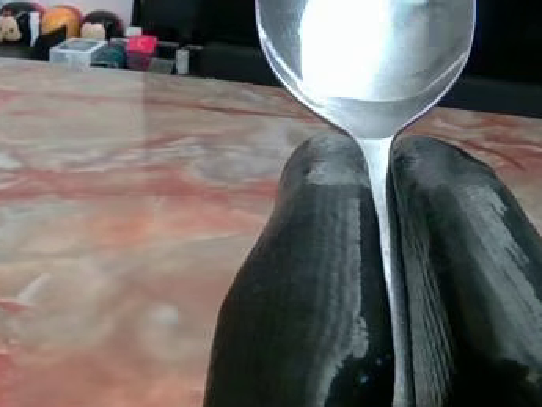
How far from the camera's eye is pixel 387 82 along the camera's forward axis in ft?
0.38

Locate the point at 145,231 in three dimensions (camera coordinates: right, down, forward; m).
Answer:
(-0.083, 0.018, 0.419)

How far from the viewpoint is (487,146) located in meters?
0.67

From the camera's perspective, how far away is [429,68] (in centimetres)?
11.5

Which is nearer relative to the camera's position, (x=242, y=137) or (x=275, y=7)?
(x=275, y=7)

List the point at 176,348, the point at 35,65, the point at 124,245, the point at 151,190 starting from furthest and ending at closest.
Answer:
the point at 35,65 > the point at 151,190 > the point at 124,245 > the point at 176,348

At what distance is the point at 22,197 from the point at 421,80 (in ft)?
1.30

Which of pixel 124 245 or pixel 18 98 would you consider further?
pixel 18 98

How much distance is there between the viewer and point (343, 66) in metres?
0.12

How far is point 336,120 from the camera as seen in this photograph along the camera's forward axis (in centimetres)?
11.5

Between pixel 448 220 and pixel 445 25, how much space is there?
0.06 metres

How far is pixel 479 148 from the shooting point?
26.32 inches

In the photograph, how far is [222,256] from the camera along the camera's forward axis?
39.6 centimetres

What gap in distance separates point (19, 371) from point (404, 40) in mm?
241

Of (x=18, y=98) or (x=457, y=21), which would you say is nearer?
(x=457, y=21)

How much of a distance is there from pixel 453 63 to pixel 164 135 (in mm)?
515

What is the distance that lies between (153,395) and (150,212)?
19.0cm

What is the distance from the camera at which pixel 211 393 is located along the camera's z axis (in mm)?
66

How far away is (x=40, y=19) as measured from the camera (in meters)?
1.63

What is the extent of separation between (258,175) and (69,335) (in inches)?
10.01

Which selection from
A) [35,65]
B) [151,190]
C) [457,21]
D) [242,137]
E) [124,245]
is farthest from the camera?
[35,65]

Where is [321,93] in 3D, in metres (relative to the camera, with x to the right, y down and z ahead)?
(0.009, -0.020, 0.117)

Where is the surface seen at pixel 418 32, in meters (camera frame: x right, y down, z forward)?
(0.027, -0.032, 0.116)
